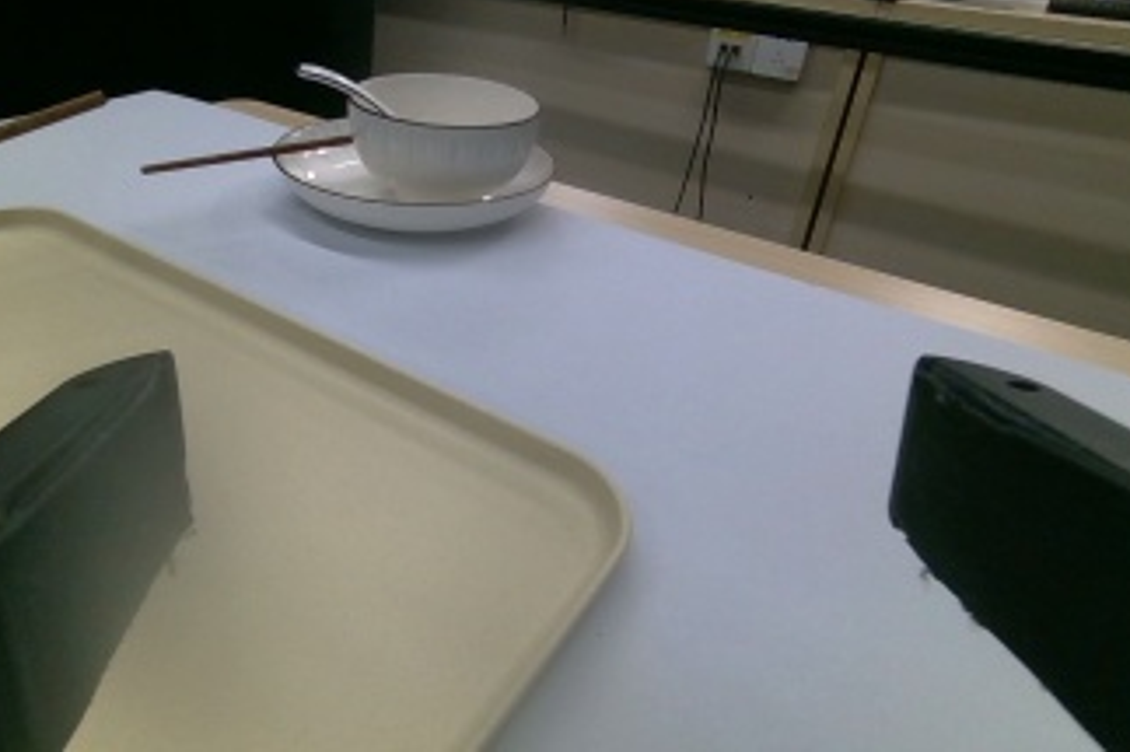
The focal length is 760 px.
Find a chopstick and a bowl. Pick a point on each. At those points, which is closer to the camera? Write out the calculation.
Chopstick: pixel (330, 141), depth: about 50.5 cm
Bowl: pixel (456, 145), depth: about 41.3 cm
Compare the depths: 41.3 < 50.5
Closer to the camera: bowl
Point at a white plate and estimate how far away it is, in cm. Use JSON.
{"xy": [512, 201], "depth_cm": 43.9}
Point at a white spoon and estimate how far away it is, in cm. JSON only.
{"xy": [316, 75], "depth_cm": 43.9}
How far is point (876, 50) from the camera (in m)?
1.154
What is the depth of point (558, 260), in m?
0.434
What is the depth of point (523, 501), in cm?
25.8
